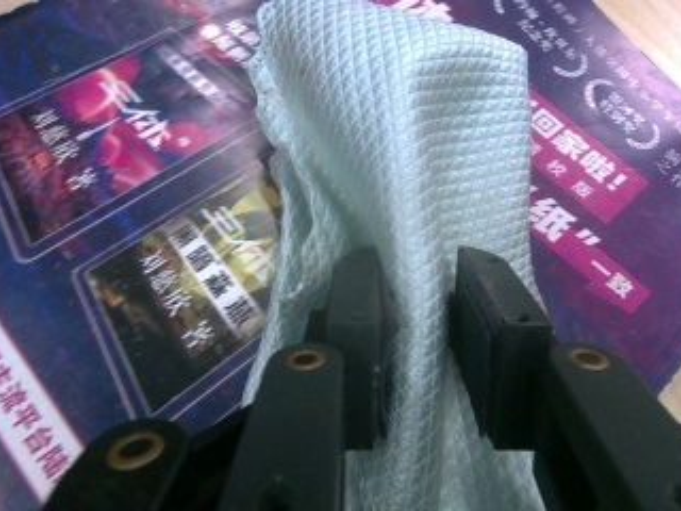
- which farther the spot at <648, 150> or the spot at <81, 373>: the spot at <648, 150>
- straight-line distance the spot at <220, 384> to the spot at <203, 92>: 7.7 cm
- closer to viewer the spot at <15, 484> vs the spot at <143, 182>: the spot at <15, 484>
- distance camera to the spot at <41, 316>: 10.4 cm
